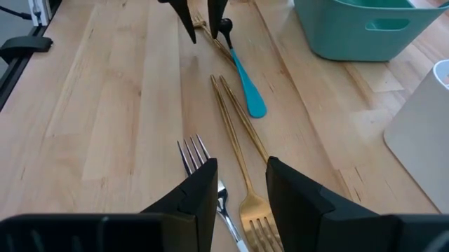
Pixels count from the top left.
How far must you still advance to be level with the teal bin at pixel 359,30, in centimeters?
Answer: 18.6 cm.
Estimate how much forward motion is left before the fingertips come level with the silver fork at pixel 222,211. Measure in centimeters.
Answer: That'd be 5.4 cm.
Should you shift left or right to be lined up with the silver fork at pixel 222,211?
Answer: Left, no doubt.
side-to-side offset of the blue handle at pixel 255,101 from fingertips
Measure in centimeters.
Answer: I'd say 2.5 cm to the right.
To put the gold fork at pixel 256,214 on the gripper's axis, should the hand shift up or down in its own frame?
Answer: In the gripper frame, pointing straight at the gold fork at pixel 256,214 requires the gripper to move down.
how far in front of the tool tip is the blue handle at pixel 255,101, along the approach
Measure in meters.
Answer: The blue handle at pixel 255,101 is 0.155 m ahead.
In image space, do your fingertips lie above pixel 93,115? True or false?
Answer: False.
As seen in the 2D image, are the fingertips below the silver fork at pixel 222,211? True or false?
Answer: False.
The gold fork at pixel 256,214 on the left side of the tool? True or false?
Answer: false
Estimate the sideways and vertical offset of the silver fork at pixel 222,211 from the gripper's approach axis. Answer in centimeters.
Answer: Shift 1.2 cm to the left and 7.3 cm down.
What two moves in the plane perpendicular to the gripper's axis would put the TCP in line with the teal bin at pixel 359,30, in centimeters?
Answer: The in-plane displacement from the gripper axis to the teal bin at pixel 359,30 amounts to 14.6 cm to the right and 6.9 cm up.
